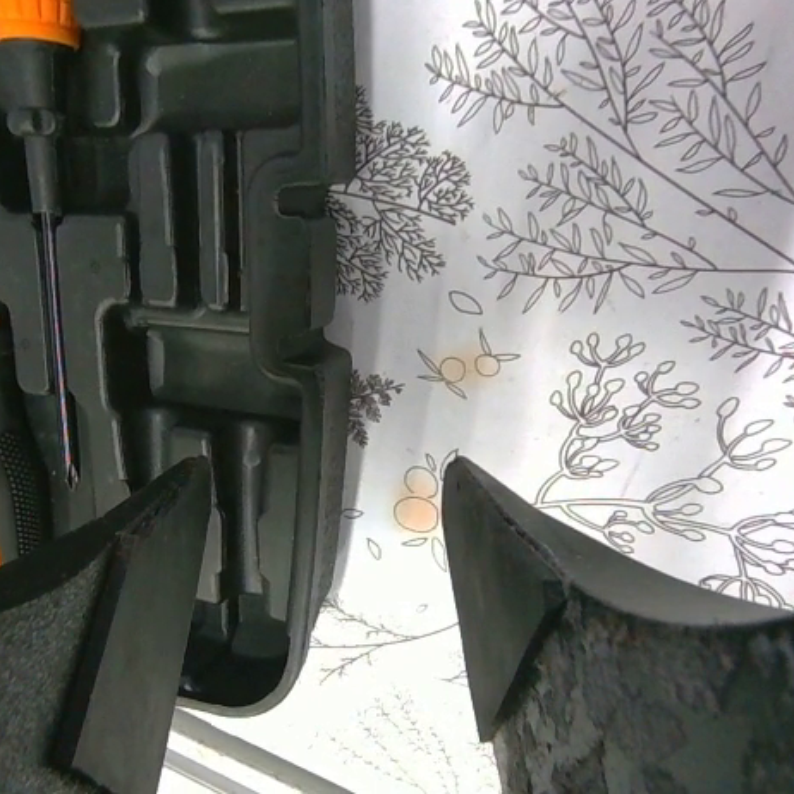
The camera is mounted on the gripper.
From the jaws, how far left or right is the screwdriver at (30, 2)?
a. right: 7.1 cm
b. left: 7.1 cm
b.
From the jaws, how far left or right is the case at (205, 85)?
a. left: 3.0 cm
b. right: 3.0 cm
a.
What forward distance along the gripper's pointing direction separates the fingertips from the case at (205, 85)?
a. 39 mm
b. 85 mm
b.
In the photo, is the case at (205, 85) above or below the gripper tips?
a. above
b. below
a.
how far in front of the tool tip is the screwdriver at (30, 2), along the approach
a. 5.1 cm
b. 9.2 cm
b.
